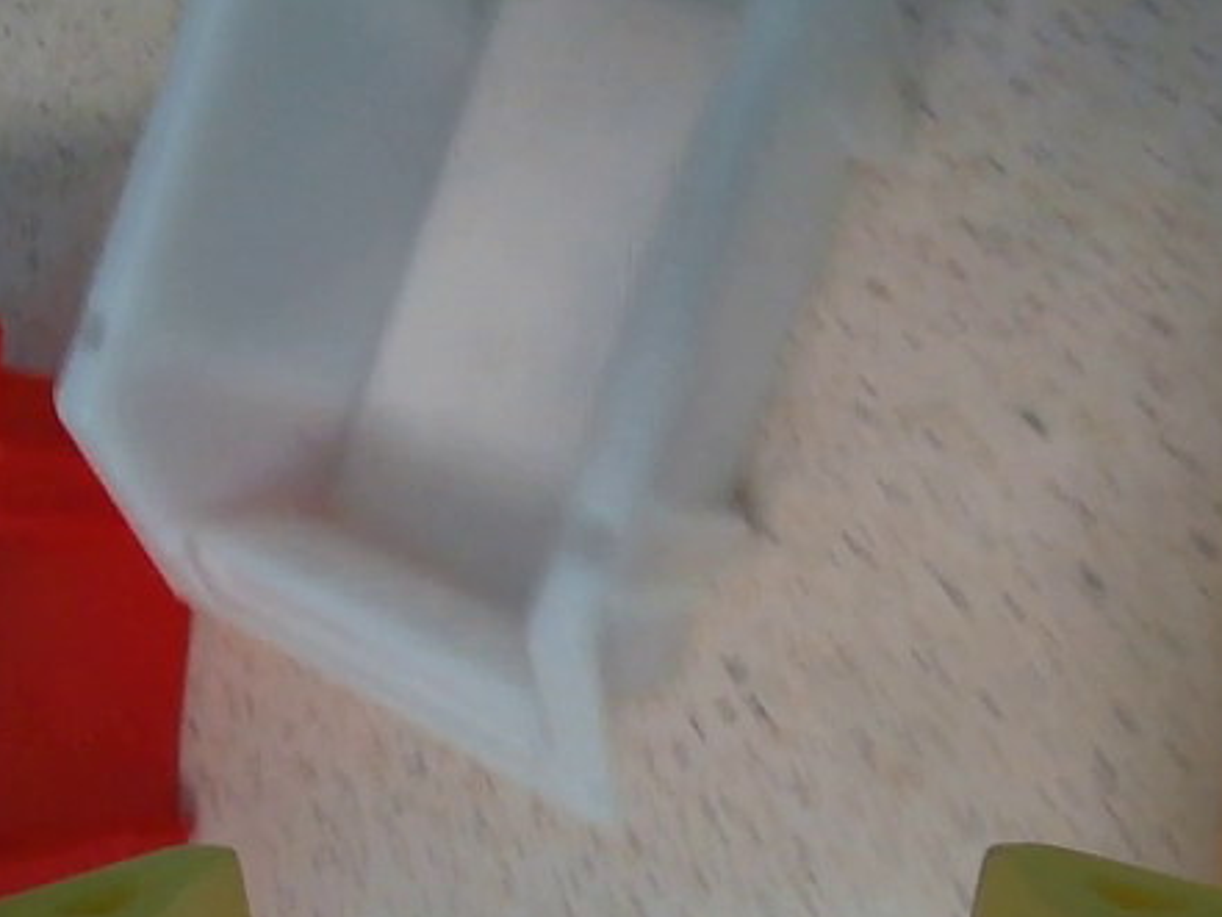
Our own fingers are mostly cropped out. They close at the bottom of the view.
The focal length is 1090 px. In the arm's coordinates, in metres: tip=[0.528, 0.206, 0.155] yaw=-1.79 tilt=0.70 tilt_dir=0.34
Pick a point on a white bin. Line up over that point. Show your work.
White bin: pixel (472, 228)
Going straight down, the gripper lands at: (882, 740)
Error right in the image ≈ -0.092 m
Error up in the image ≈ 0.120 m
Image right, in the arm's axes = (cos(yaw), sin(yaw)) = (cos(-1.79), sin(-1.79)) = (-0.217, -0.976)
Image up, in the arm's axes = (-sin(yaw), cos(yaw)) = (0.976, -0.217)
Move = error right * image right + error up * image up = -0.092 * (-0.217, -0.976) + 0.120 * (0.976, -0.217) = (0.137, 0.064) m
Target = tip + move = (0.528, 0.206) + (0.137, 0.064) = (0.665, 0.270) m
Length of the move = sqrt(0.137^2 + 0.064^2) = 0.151 m
Lined up already (within 0.02 m)? 0.151 >= 0.02, so no
